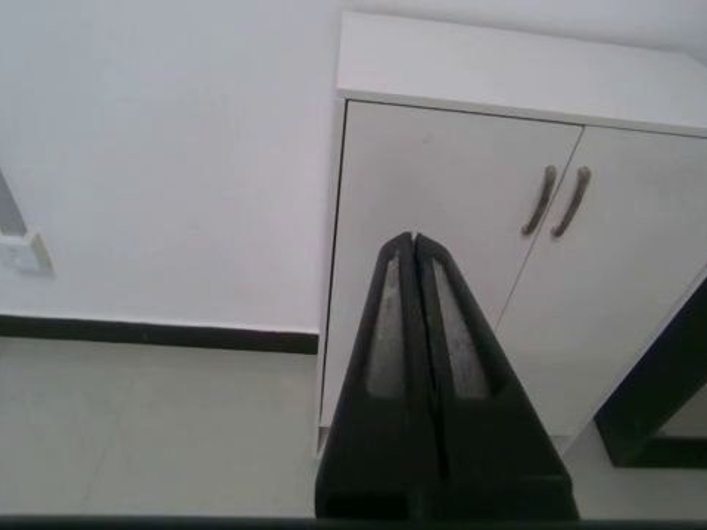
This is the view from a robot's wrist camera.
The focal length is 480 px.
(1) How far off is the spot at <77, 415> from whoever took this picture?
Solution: around 96.8cm
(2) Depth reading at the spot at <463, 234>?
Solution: around 54.1cm
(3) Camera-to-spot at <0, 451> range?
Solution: around 91.2cm
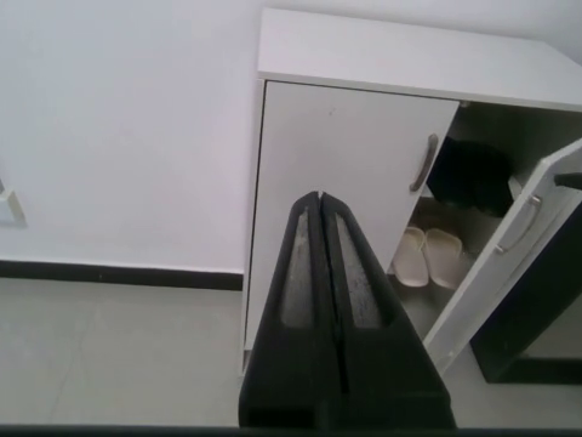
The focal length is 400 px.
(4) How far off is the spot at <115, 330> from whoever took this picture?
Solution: around 98.1cm
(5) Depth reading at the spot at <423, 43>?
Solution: around 57.8cm
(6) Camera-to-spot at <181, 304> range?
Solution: around 105.5cm
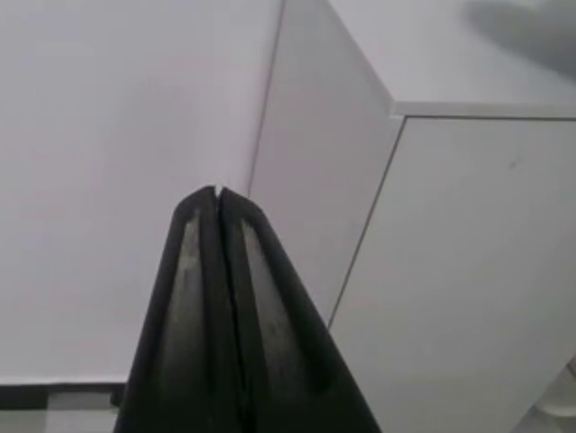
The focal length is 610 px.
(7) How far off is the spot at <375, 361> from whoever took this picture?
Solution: around 49.9cm
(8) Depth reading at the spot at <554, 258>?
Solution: around 45.6cm
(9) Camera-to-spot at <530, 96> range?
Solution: around 36.2cm
